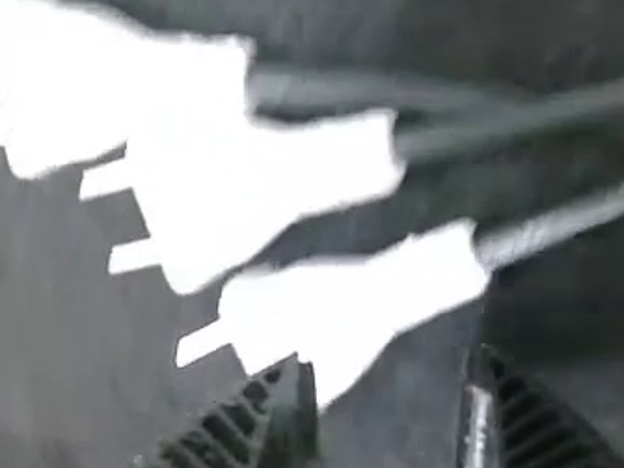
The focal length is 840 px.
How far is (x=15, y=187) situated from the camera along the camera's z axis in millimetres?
163

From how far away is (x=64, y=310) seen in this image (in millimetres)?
169

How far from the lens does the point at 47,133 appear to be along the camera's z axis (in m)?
0.150

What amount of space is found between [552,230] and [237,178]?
0.049 metres

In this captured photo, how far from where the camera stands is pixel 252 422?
0.373 feet

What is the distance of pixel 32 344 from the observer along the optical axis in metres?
0.177

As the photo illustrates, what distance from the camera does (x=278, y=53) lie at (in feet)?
0.418

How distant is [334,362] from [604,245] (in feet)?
0.156

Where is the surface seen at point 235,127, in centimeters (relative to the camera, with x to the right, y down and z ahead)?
(-1.2, -1.6, 13.2)

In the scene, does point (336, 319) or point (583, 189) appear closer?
point (583, 189)

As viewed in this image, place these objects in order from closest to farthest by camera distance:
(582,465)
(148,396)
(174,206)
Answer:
(582,465) < (174,206) < (148,396)

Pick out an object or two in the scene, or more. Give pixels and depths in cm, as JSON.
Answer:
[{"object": "white two-prong plugs", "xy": [293, 172], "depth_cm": 12.8}]

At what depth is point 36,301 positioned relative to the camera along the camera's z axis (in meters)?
0.172

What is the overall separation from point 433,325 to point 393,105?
35mm

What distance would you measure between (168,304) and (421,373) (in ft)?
0.161

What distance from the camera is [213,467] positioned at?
0.105m

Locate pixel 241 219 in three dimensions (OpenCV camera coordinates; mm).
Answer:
(-11, -2, 135)

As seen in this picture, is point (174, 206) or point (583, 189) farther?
point (174, 206)
